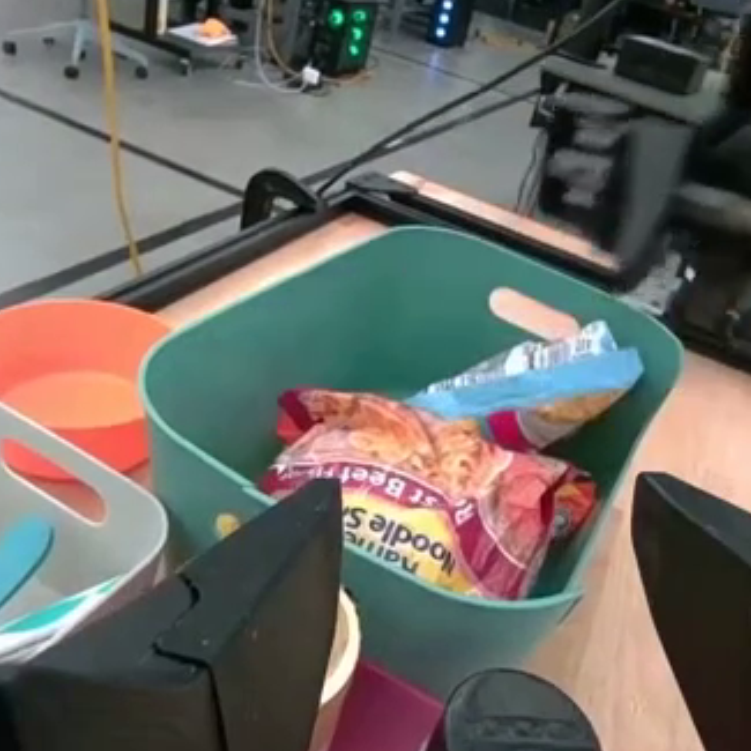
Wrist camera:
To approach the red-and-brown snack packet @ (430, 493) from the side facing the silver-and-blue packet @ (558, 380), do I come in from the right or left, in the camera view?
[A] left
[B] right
B
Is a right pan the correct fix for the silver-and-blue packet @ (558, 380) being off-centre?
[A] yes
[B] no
A
